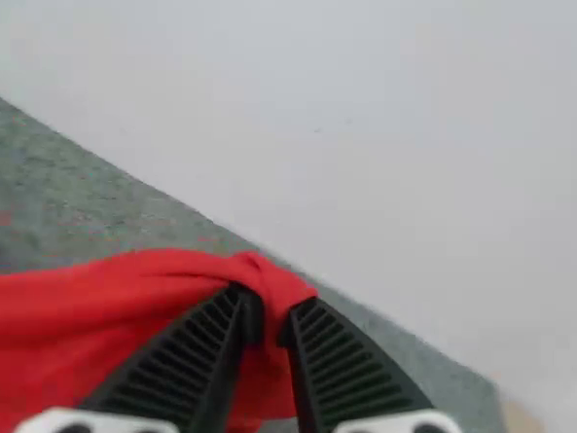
Work out how far the spot at column 205, row 67 is from the camera's viewpoint. Give it in centimetres. Answer: 30.5 centimeters.
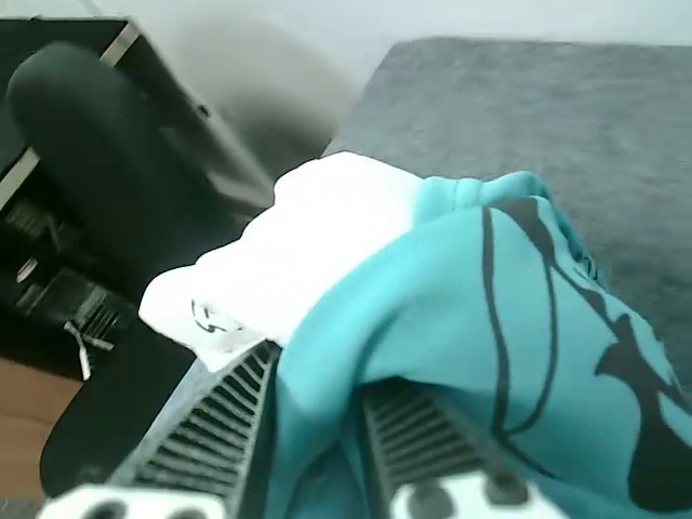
Work out how far the spot at column 341, row 98 is from the camera's viewpoint. Give it in centimetres. Answer: 69.8 centimeters.
